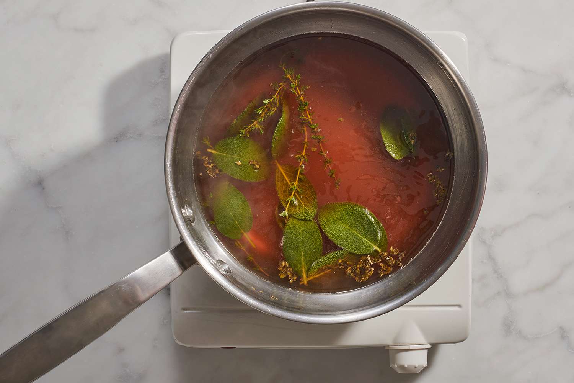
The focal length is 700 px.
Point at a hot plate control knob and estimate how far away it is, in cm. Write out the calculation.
Position in the image: (408, 357)
Edge pixels: (388, 358), (426, 356)
Size in pixels = √((426 − 388)² + (358 − 356)²) = 38 px
Actual size ≈ 2.7 cm
Distance from the camera = focal length × actual size / size in pixels = 700 × 2.7 / 38 = 49.7 cm
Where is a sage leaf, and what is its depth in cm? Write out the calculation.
Position in the image: (351, 226)
Edge pixels: (320, 209), (382, 249)
Size in pixels = √((382 − 320)² + (249 − 209)²) = 74 px
Actual size ≈ 5.0 cm
Distance from the camera = focal length × actual size / size in pixels = 700 × 5.0 / 74 = 47.3 cm
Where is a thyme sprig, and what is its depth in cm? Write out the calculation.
Position in the image: (308, 122)
Edge pixels: (283, 64), (337, 188)
Size in pixels = √((337 − 283)² + (188 − 64)²) = 135 px
Actual size ≈ 9.2 cm
Distance from the camera = focal length × actual size / size in pixels = 700 × 9.2 / 135 = 47.7 cm
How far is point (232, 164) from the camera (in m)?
0.476
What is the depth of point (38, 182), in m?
0.571
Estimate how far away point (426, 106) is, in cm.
47.4
